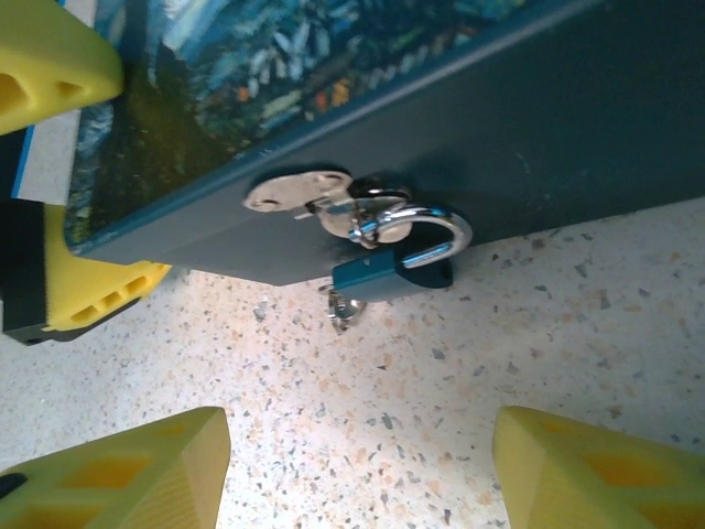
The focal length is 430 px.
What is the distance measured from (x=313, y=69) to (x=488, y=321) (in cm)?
8.0

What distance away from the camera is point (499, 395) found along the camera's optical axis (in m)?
0.111

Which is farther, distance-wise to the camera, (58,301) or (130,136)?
(58,301)

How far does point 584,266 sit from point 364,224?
0.184 feet

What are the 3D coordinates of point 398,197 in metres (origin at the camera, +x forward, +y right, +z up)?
(0.084, 0.009, 0.014)

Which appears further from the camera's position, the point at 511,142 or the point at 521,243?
the point at 521,243

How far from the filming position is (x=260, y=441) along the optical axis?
0.534 feet

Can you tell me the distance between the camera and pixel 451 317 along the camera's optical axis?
123mm

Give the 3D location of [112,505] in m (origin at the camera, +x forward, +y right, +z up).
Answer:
(0.057, -0.032, -0.031)

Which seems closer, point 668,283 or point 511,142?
point 511,142

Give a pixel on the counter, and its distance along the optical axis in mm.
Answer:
(441, 397), 121 mm

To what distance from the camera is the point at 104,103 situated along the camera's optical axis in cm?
11.7

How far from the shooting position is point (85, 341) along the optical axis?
28.6 cm

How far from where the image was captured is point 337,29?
0.062 m

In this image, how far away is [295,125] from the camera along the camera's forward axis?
0.212ft

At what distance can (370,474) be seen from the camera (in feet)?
0.427

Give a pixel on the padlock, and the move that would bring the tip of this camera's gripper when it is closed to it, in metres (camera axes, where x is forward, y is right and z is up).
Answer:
(386,265), offset (0.014, 0.007, 0.036)

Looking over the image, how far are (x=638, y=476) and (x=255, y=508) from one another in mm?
134
